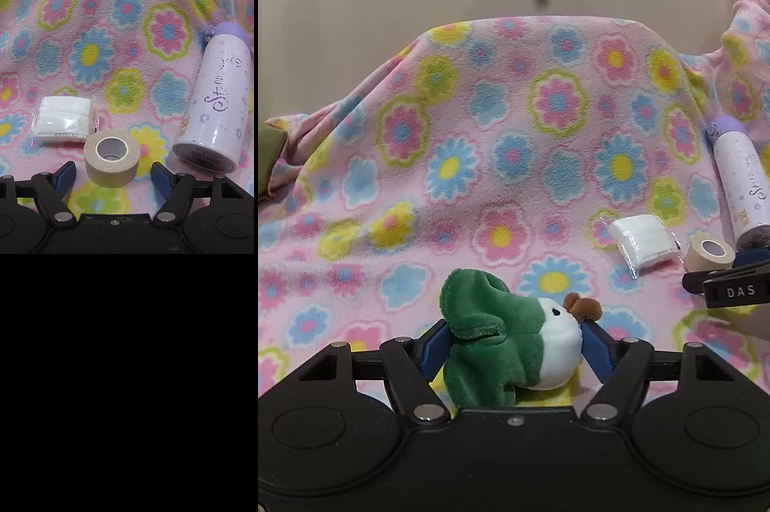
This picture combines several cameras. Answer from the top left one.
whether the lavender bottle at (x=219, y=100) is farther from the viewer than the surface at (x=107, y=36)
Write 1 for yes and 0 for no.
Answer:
0
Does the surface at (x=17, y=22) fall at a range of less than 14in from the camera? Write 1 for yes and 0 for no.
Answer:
1
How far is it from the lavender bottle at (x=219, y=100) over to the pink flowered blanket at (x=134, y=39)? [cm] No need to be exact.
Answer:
13
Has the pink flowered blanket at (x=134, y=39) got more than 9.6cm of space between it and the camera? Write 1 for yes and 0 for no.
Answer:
1
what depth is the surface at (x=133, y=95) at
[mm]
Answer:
208
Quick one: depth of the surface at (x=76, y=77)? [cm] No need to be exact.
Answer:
22
